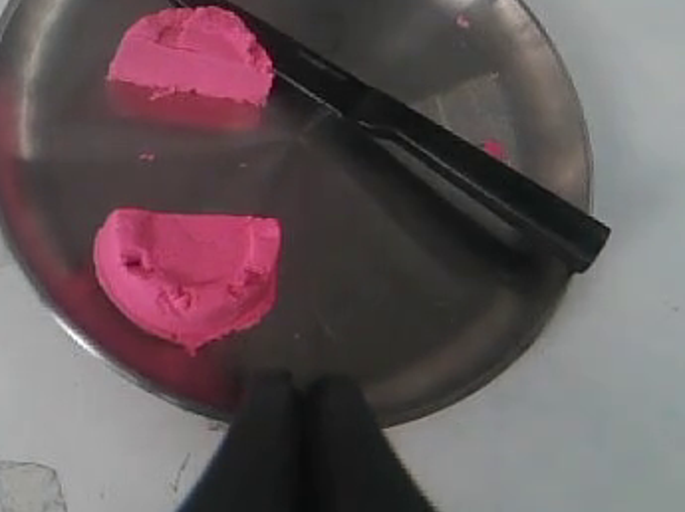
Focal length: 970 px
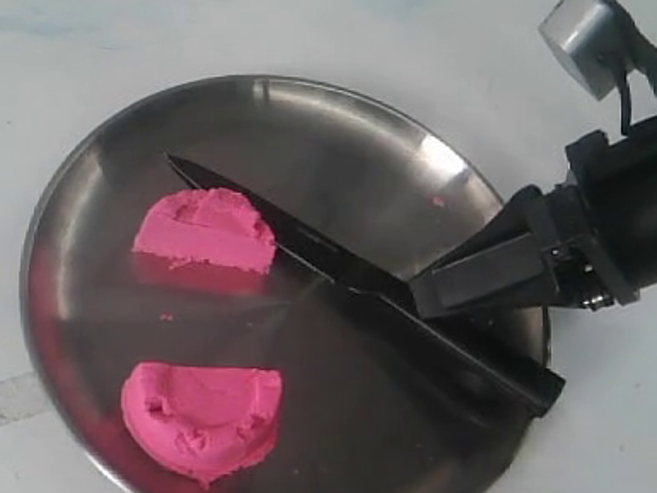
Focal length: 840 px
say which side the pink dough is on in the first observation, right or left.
left
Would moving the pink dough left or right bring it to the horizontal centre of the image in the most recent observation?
right
